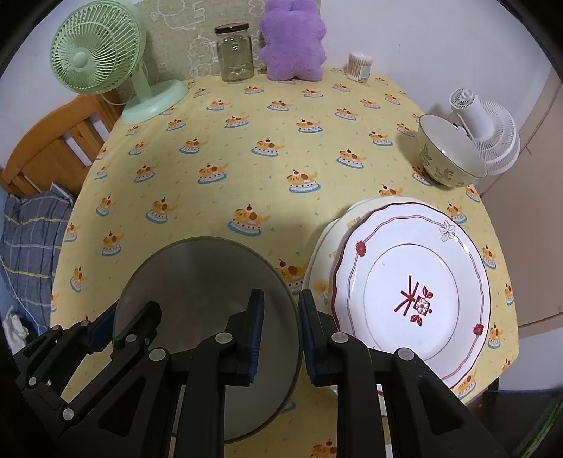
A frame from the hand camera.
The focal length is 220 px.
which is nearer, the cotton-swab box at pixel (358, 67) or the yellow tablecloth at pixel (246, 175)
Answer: the yellow tablecloth
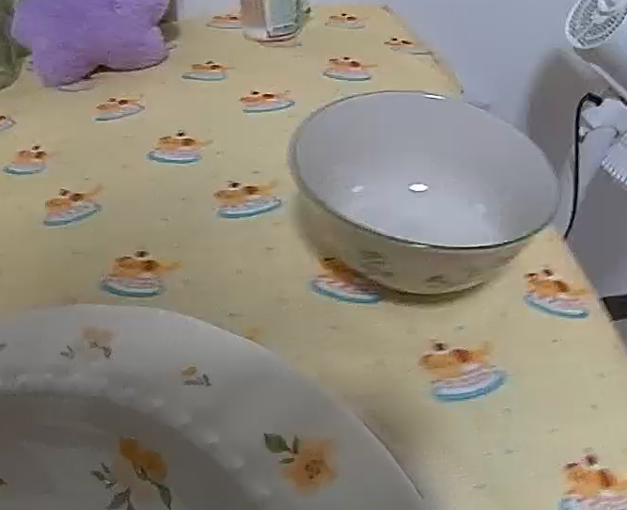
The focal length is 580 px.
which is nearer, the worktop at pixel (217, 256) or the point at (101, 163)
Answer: the worktop at pixel (217, 256)
